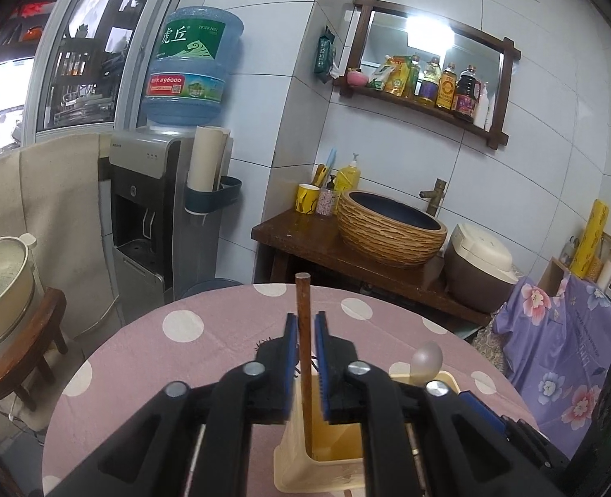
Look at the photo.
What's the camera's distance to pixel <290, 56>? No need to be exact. about 61 cm
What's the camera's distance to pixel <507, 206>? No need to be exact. about 86 cm
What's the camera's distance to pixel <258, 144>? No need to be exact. about 75 cm
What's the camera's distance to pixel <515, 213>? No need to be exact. about 85 cm
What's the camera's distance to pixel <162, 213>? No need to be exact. about 61 cm
